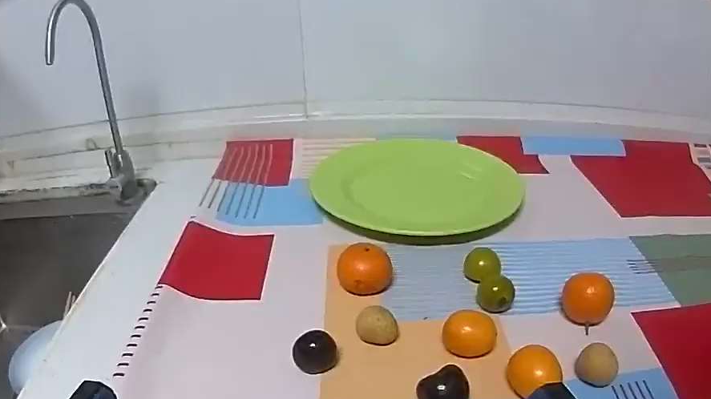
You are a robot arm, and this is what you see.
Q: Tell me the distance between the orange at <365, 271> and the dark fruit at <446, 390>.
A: 4.7 inches
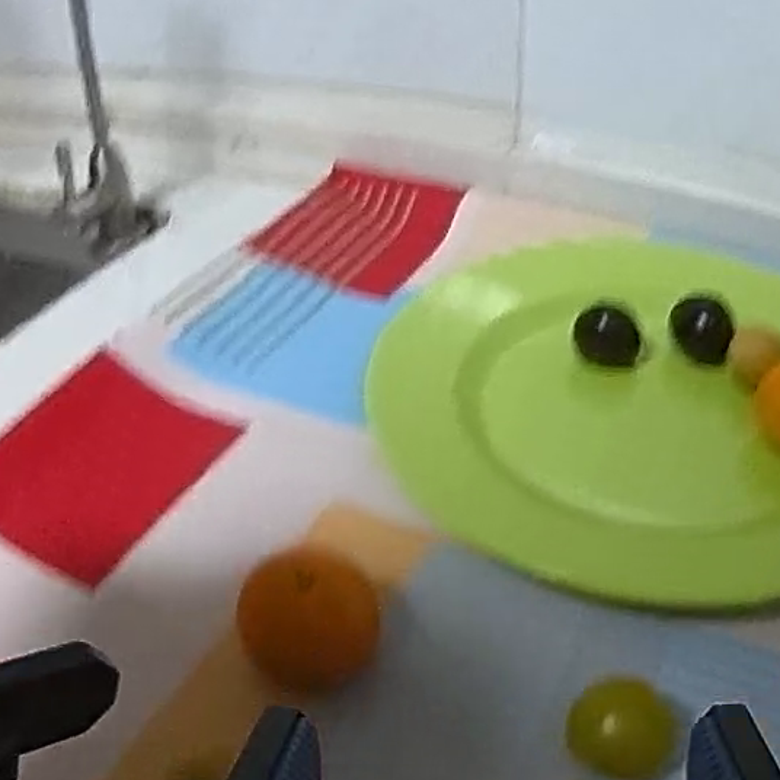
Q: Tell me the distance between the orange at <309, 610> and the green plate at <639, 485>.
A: 5.2 inches
